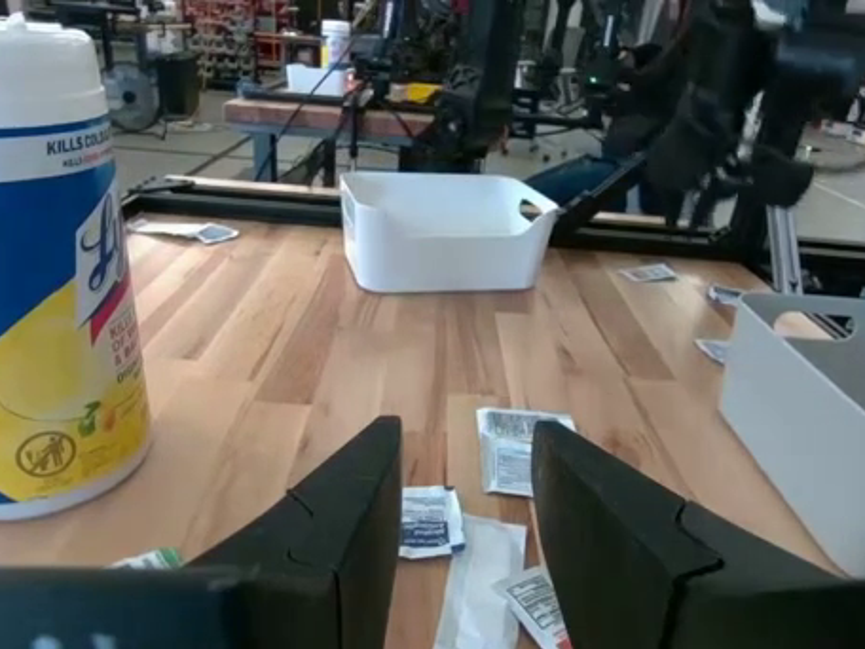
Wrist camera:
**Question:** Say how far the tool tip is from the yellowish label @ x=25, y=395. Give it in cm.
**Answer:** ~24.3 centimetres

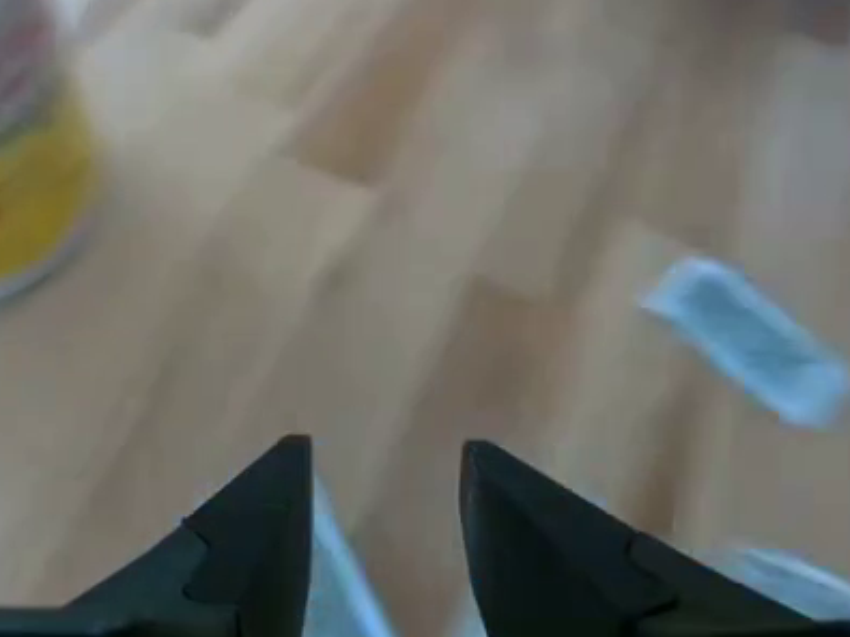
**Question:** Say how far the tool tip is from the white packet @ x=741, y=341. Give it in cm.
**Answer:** ~18.0 centimetres

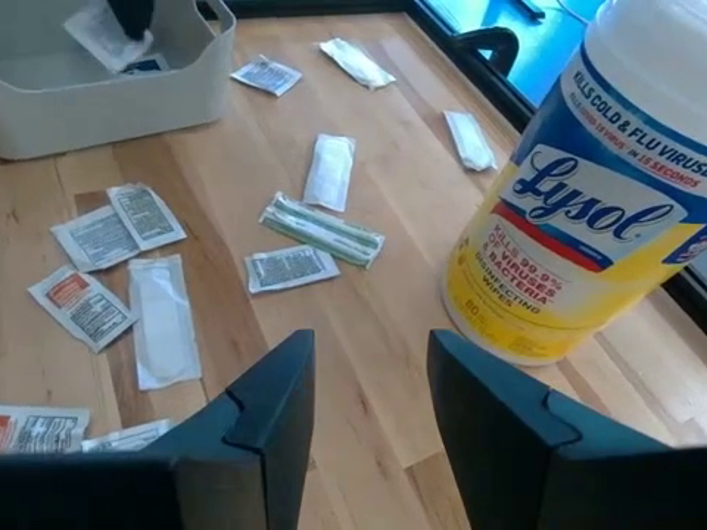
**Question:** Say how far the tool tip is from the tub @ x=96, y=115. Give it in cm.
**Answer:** ~31.0 centimetres

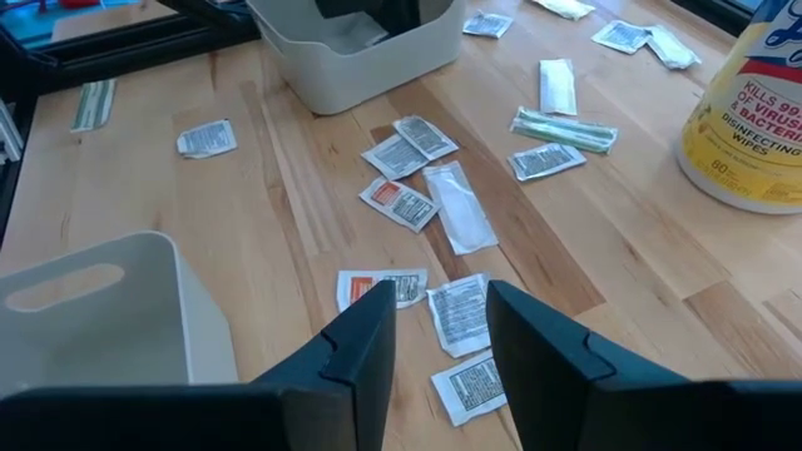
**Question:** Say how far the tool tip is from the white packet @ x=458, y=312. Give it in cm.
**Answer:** ~16.8 centimetres

